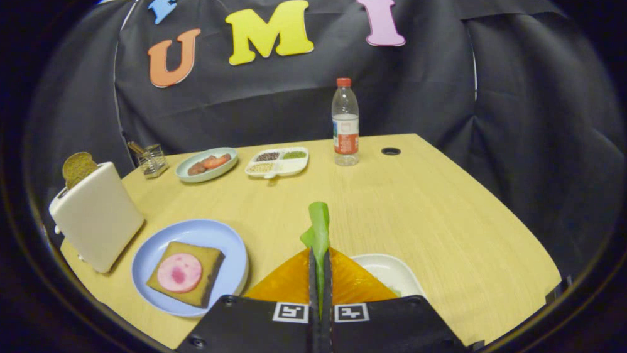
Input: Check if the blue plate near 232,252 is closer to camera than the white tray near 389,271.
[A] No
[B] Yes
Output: A
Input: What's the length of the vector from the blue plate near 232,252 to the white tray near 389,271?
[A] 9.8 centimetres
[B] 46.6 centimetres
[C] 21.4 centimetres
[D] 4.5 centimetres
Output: C
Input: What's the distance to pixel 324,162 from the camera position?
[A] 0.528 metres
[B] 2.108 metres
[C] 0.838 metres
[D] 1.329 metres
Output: A
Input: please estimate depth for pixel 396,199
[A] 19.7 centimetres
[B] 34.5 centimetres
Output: B
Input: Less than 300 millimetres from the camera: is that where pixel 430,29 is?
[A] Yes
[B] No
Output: B
